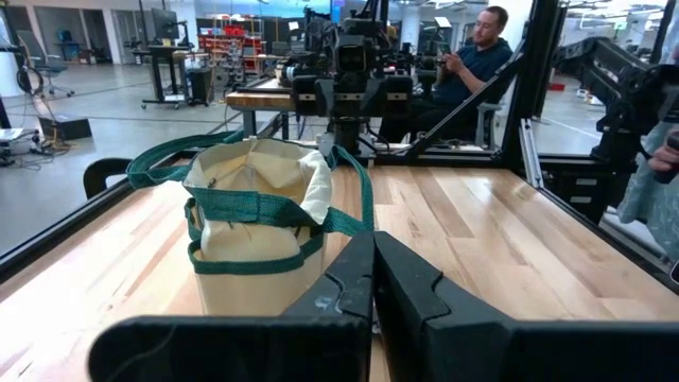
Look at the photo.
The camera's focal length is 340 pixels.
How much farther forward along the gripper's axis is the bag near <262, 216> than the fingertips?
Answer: 4.0 inches
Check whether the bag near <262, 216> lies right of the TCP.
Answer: nope
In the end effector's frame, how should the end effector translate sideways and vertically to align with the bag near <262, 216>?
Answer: 2.4 inches to the left / 1.2 inches down
